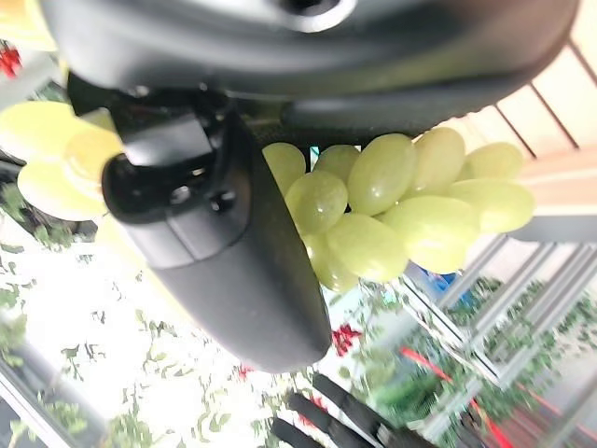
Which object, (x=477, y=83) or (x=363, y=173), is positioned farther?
(x=363, y=173)

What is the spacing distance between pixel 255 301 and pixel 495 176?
106mm

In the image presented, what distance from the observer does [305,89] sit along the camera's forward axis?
5.5cm

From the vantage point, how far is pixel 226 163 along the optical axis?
0.056 m

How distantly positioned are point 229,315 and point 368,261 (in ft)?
0.168

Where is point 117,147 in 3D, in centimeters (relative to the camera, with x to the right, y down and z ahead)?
(-5.8, -2.8, 9.1)

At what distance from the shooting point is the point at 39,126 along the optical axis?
9.1cm

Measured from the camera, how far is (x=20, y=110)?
9.5 centimetres

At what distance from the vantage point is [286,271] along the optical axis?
2.89 inches

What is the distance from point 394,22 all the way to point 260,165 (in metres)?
0.036

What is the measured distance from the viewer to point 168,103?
53 mm

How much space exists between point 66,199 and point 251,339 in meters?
0.079

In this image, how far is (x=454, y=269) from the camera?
104mm

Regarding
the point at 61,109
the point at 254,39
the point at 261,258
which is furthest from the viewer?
the point at 61,109

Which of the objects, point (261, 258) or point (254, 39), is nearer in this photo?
point (254, 39)

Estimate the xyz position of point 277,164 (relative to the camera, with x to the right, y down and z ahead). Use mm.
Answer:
(-8, -28, 116)

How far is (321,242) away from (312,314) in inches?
1.16

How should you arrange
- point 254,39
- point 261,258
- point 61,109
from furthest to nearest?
1. point 61,109
2. point 261,258
3. point 254,39

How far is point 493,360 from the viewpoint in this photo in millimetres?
912

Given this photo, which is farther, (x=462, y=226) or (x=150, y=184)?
(x=462, y=226)

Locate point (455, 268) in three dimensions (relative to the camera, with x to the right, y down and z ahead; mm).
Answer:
(59, 13, 103)

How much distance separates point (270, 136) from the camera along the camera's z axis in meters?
0.109

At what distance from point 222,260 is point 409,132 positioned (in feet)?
0.259
